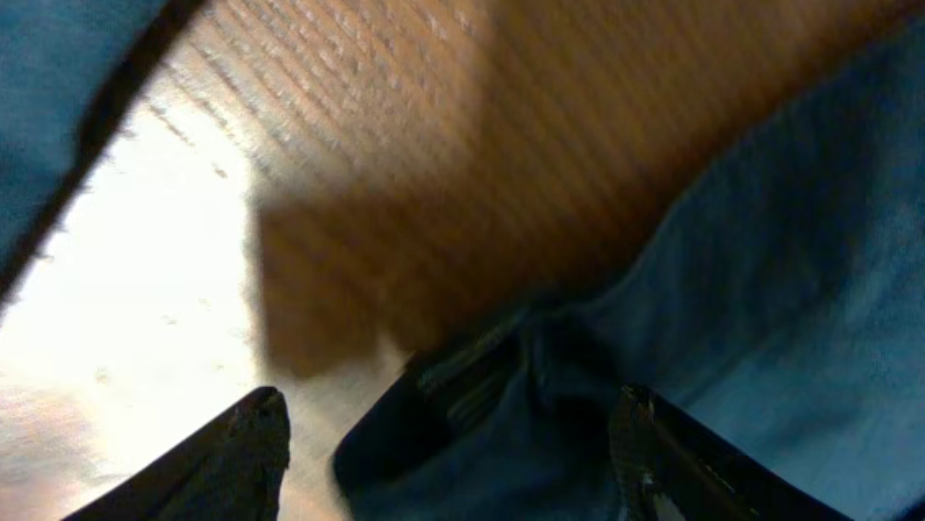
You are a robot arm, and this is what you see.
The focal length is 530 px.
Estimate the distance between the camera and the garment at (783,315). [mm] 105 mm.
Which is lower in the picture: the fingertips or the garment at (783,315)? The fingertips.
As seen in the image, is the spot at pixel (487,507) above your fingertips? No.
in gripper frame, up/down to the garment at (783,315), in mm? 10 mm up.
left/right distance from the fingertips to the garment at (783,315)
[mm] 67 mm to the right.
